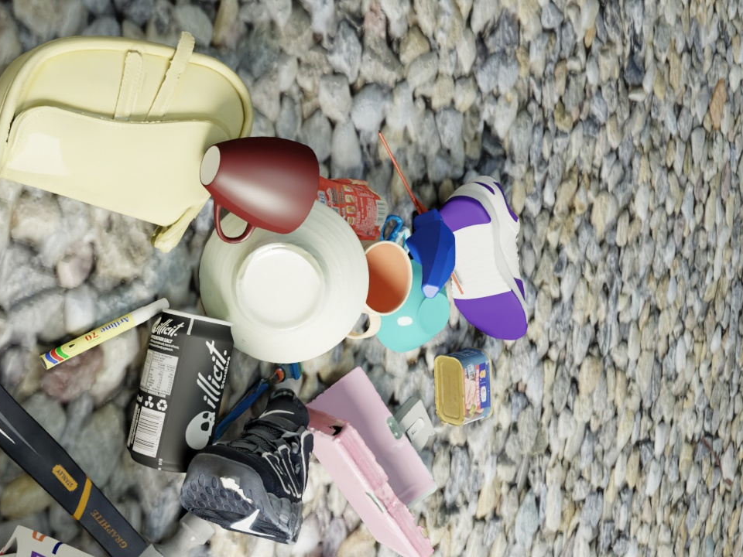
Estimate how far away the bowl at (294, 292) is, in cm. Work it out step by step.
Edges: (198, 282), (369, 282)
Actual size ≈ 17.0 cm
Size in pixels = 369 − 198 = 171 px
Focal length ≈ 710 px
Depth = focal length × actual size / size in pixels = 710 × 17.0 / 171 = 70.6 cm
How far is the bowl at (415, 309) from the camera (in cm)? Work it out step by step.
Edges: (420, 265), (380, 342)
Actual size ≈ 10.9 cm
Size in pixels = √((420 − 380)² + (342 − 265)²) = 87 px
Depth = focal length × actual size / size in pixels = 710 × 10.9 / 87 = 89.0 cm
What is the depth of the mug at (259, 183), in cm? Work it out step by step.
Edges: (199, 176), (319, 176)
Actual size ≈ 11.0 cm
Size in pixels = 319 − 199 = 120 px
Depth = focal length × actual size / size in pixels = 710 × 11.0 / 120 = 65.1 cm
